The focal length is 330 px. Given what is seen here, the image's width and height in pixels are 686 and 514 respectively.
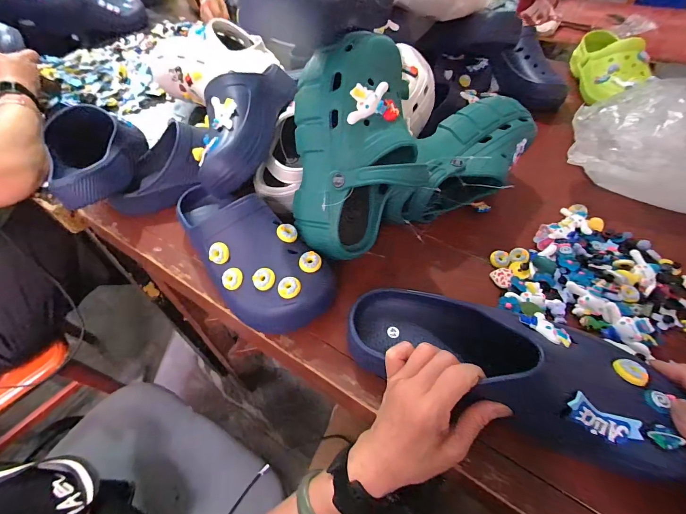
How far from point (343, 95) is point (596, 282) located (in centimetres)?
35.6

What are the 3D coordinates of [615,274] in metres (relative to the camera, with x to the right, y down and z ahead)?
(0.315, 0.021, 0.379)

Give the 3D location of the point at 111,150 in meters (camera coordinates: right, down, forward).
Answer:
(-0.322, -0.148, 0.457)

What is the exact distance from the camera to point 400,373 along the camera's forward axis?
0.295 meters

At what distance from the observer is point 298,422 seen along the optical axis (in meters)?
1.075

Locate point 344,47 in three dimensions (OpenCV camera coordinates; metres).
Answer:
(0.001, -0.223, 0.348)

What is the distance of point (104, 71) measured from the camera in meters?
0.774

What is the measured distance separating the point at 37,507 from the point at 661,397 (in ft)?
2.439

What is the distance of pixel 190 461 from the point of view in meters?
0.629

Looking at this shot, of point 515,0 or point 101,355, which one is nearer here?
point 101,355

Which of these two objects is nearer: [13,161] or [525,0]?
[13,161]

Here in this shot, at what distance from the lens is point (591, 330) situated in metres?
0.363

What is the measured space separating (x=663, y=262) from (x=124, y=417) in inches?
37.16

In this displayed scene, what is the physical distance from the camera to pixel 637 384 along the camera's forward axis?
273mm

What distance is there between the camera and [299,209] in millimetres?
392

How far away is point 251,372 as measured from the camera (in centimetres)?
112.2

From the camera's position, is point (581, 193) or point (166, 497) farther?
point (166, 497)

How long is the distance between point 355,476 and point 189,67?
0.698 m

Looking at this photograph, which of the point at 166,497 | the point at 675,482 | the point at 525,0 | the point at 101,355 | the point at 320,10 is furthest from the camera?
the point at 525,0

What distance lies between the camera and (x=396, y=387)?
28.8 cm

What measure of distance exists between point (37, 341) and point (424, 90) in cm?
96.7

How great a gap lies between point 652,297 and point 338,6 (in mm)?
501

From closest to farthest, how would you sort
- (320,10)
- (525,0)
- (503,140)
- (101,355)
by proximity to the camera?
(320,10)
(503,140)
(101,355)
(525,0)
